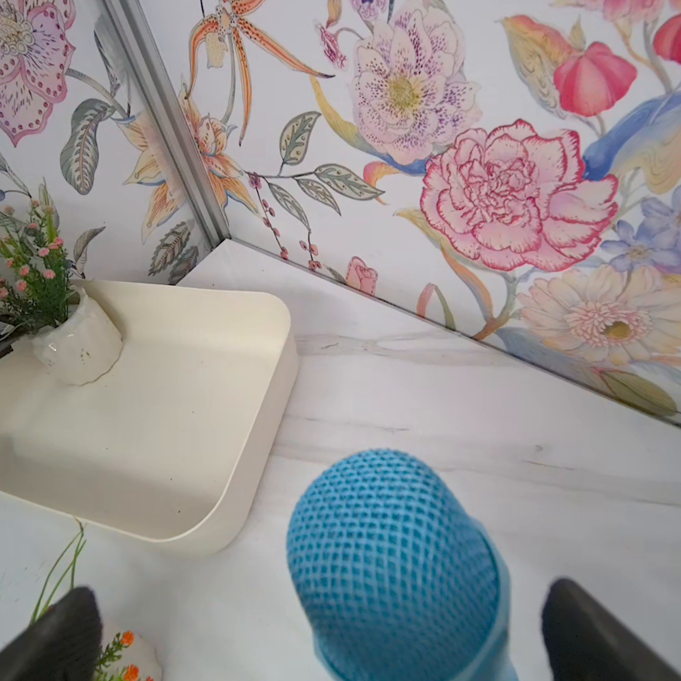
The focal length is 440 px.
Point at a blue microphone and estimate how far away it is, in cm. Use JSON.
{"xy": [395, 571], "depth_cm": 8.7}
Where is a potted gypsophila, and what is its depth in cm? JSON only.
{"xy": [79, 346], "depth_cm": 50.9}
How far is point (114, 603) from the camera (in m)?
0.398
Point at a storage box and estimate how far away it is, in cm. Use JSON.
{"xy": [141, 435], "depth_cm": 49.8}
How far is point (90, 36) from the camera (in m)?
0.481
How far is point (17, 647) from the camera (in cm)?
7.9
